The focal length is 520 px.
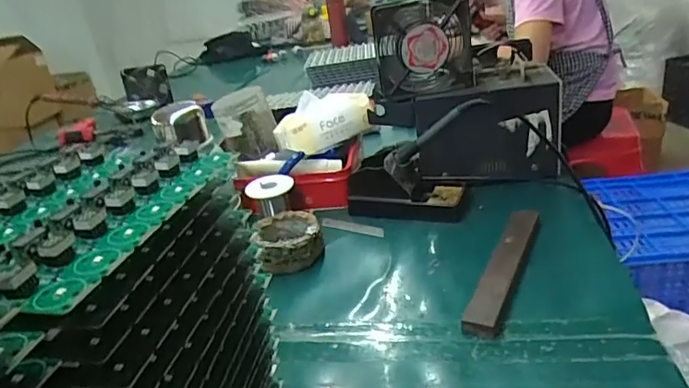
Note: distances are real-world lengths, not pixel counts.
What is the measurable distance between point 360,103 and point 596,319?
43.0cm

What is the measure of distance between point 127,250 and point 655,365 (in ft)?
1.316

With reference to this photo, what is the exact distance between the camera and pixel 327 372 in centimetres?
45.0

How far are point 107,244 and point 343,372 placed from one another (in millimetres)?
280

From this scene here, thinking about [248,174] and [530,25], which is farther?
[530,25]

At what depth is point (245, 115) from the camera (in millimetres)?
780

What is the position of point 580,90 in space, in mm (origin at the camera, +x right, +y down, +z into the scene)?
(621, -271, 1357)

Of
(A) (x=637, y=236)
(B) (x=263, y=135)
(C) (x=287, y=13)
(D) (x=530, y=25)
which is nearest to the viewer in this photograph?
(B) (x=263, y=135)

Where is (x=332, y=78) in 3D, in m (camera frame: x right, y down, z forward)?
(-0.031, -0.304, 1.363)

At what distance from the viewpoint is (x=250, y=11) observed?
93.36 inches

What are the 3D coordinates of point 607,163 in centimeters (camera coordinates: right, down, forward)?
(76.1, -9.0, 149.3)

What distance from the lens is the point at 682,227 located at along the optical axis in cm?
110.7

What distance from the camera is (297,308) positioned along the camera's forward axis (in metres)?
0.536

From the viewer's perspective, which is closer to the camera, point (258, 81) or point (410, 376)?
point (410, 376)

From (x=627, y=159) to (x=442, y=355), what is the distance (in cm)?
130.0

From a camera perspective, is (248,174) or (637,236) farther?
(637,236)

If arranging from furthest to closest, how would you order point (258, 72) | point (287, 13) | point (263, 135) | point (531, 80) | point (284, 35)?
point (287, 13), point (284, 35), point (258, 72), point (263, 135), point (531, 80)

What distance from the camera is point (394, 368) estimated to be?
17.28 inches

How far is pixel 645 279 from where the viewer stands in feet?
3.382

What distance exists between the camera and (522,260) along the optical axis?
54.0cm

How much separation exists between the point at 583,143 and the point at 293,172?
1.099 meters

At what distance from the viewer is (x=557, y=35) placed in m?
1.309

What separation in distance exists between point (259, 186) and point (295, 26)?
150.5 centimetres
